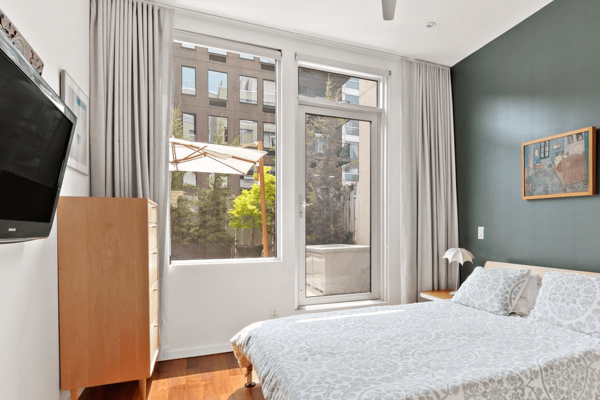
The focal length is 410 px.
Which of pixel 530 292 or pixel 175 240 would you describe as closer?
pixel 530 292

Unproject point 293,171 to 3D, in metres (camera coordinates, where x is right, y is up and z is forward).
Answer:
(-0.03, 0.25, 3.94)

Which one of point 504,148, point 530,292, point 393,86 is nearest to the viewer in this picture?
point 530,292

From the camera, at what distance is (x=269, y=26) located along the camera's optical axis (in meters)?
3.91

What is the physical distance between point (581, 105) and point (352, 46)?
2.18 m

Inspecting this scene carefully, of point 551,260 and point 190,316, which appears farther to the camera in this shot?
point 190,316

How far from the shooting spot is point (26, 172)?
5.84 feet

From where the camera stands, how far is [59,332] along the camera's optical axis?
254 cm

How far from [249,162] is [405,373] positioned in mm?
2641

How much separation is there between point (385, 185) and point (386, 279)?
988 millimetres

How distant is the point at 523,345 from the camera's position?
1974 millimetres

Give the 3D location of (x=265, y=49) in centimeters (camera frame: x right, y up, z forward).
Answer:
(-27, 135, 398)

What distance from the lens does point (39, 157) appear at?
190 cm

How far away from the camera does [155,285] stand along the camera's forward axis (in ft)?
9.98

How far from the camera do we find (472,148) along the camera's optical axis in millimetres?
4063

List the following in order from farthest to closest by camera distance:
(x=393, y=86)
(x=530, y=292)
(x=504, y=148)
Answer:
(x=393, y=86) → (x=504, y=148) → (x=530, y=292)

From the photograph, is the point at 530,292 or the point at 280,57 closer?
the point at 530,292

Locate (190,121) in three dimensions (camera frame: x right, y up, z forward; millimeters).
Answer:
(-904, 649, 3825)

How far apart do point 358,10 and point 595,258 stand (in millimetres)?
2673

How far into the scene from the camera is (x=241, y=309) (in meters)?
3.73

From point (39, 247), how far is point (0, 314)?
551 millimetres

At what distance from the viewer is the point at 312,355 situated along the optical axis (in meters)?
1.98

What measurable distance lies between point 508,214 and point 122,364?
127 inches
